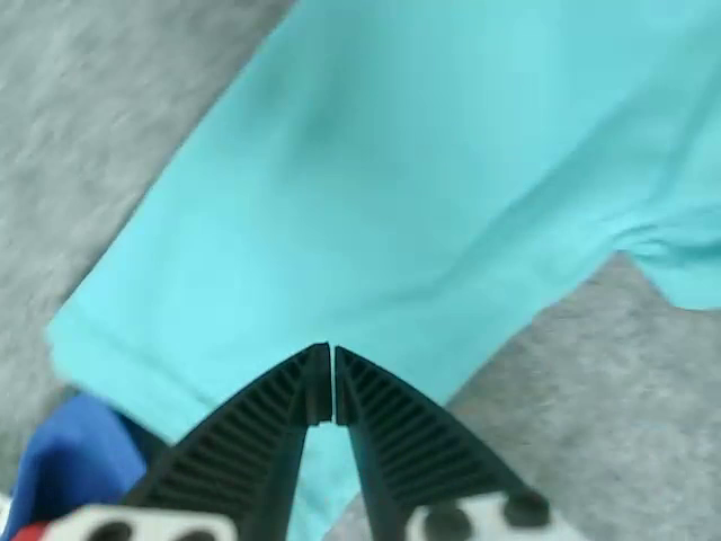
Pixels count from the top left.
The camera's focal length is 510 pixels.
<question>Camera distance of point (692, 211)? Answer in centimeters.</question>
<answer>19.6 centimeters</answer>
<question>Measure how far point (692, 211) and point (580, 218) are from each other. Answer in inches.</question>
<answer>1.6 inches</answer>
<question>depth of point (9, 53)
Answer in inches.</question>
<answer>7.9 inches</answer>
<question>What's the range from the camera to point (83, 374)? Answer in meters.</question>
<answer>0.232 meters</answer>
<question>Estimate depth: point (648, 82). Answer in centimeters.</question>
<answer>18.7 centimeters</answer>
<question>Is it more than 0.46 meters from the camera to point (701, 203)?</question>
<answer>no</answer>
